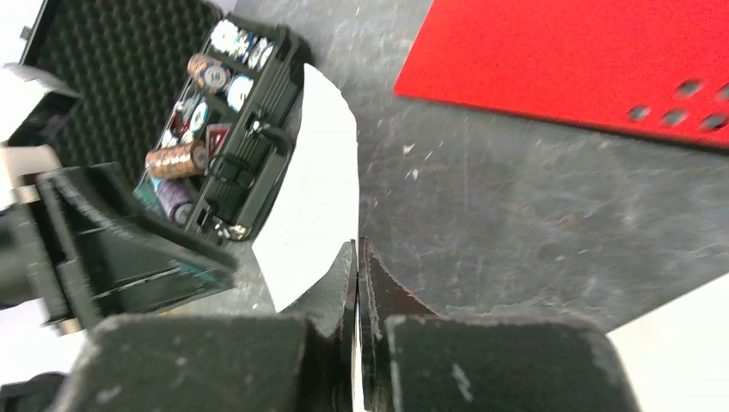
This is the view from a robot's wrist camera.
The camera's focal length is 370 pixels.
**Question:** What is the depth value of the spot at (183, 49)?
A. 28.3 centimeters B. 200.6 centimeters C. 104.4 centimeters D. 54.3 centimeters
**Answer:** D. 54.3 centimeters

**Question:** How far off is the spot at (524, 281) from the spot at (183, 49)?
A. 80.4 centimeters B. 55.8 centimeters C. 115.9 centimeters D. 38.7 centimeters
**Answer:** B. 55.8 centimeters

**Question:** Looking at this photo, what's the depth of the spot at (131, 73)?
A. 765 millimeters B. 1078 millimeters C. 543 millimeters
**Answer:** C. 543 millimeters

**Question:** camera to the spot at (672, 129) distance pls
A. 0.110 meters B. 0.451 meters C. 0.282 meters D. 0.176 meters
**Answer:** D. 0.176 meters

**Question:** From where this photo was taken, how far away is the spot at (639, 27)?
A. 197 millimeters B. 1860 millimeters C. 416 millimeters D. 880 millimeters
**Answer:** A. 197 millimeters

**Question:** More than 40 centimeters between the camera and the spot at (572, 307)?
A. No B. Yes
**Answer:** A. No

